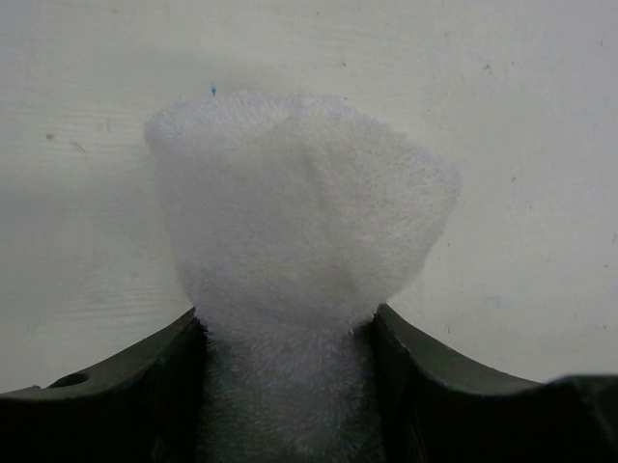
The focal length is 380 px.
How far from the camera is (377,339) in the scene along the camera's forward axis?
0.111 m

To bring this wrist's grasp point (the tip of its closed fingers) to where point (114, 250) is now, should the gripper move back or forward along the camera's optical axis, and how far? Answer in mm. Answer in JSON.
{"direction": "forward", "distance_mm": 37}

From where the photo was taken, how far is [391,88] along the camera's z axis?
20.7cm

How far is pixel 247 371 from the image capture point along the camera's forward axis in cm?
12.3

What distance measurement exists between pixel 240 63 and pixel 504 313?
226 millimetres

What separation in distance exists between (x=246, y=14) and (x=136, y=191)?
0.102 meters

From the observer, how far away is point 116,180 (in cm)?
18.0

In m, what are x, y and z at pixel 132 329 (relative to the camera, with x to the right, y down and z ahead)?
(-0.094, 0.049, 0.193)

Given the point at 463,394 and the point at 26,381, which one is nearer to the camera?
the point at 463,394

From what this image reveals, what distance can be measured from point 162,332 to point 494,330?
0.227 m

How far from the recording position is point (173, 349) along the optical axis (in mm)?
89

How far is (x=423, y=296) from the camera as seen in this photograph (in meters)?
0.235

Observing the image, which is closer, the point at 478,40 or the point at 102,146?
the point at 102,146

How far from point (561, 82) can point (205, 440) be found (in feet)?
0.902

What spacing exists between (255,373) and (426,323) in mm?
147

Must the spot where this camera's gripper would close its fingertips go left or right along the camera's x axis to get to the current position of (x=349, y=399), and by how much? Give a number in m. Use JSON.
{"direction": "right", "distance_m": 0.019}

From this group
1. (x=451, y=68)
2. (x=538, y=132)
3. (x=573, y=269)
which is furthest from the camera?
(x=573, y=269)

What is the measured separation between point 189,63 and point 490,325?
24.0 cm

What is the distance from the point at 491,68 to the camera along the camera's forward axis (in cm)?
22.1

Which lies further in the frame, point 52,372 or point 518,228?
point 518,228

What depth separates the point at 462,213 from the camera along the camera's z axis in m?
0.232

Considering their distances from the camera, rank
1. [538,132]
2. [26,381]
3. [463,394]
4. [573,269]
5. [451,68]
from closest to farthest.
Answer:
[463,394], [26,381], [451,68], [538,132], [573,269]

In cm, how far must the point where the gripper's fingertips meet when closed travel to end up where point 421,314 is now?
11.9

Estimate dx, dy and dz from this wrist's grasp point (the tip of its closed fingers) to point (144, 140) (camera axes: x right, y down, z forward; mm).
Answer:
(-74, -70, 32)

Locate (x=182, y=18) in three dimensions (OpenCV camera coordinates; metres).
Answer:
(-0.063, -0.102, 0.176)

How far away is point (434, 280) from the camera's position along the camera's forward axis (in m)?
0.235

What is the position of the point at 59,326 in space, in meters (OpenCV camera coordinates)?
(-0.127, 0.046, 0.184)
